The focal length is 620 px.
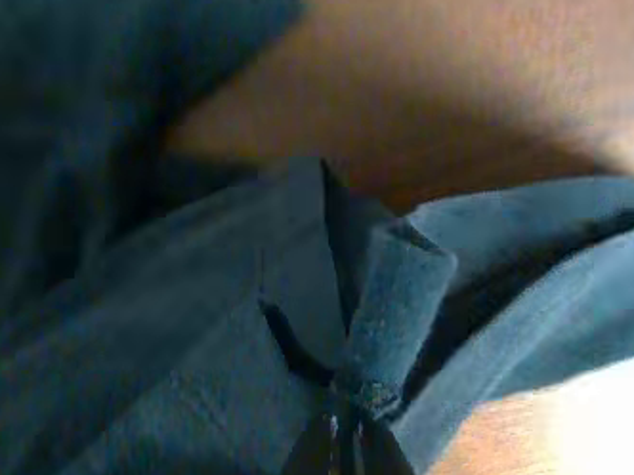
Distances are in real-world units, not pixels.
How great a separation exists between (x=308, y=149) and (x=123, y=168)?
11.4 cm

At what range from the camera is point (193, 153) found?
1.200 ft

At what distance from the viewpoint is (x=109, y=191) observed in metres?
0.378

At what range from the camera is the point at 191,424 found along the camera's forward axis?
336 millimetres

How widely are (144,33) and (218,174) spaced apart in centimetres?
9.1

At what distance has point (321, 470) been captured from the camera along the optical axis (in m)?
0.075

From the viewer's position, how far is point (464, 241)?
1.045ft

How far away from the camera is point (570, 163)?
0.328m

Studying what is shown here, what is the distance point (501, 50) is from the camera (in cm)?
32.4

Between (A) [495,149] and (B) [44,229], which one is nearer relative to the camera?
(A) [495,149]

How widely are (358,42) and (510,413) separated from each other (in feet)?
0.758

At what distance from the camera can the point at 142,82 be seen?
1.193ft

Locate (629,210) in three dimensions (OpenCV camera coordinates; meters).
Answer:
(0.165, -0.014, 0.320)

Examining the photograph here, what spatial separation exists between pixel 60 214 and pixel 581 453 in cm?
34.3

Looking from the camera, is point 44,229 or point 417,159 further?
point 44,229

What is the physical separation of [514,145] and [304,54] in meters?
0.126

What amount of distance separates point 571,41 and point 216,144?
0.666ft

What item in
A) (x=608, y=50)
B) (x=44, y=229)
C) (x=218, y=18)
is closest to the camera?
(x=608, y=50)

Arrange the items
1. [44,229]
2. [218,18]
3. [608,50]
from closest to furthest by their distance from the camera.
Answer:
1. [608,50]
2. [218,18]
3. [44,229]

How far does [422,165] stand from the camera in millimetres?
343

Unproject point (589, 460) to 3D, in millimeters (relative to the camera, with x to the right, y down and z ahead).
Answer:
(160, 131, 359)

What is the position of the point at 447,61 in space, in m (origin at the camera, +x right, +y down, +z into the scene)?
(0.071, -0.095, 0.330)

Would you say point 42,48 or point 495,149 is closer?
point 495,149
